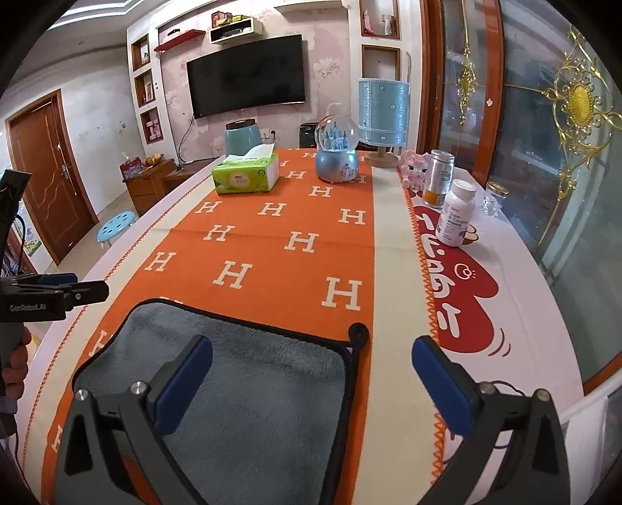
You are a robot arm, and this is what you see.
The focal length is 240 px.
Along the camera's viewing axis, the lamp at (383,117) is 0.489 metres out.
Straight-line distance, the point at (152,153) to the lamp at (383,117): 2.662 metres.
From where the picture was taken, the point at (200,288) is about 0.295 metres away.
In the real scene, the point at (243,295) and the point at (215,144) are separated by 2.303 metres, point to point.
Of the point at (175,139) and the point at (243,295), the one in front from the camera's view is the point at (243,295).
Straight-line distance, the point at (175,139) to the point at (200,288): 2.559 metres.
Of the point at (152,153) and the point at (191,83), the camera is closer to the point at (191,83).
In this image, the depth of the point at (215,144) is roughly 2.000 metres.
